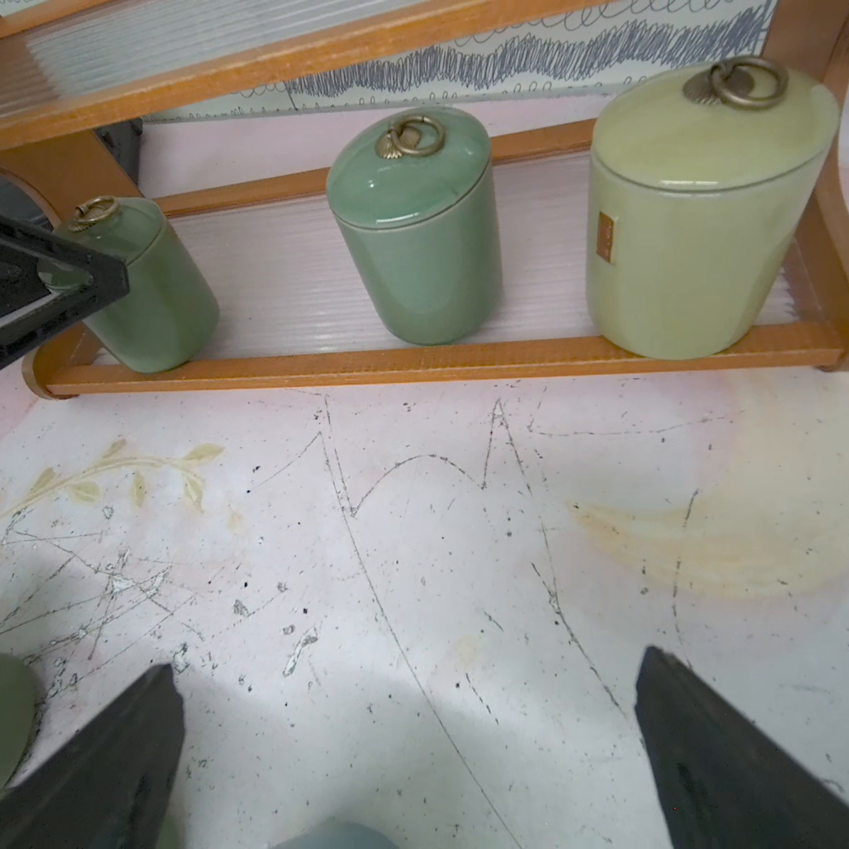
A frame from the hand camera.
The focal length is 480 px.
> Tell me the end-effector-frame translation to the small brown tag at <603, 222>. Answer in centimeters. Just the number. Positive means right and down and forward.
(+8.0, -6.6, +14.7)
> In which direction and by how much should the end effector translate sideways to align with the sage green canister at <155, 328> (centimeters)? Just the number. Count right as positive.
-15.3
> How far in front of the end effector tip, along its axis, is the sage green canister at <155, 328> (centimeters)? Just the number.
21.4
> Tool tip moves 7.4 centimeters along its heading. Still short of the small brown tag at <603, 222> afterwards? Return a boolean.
True
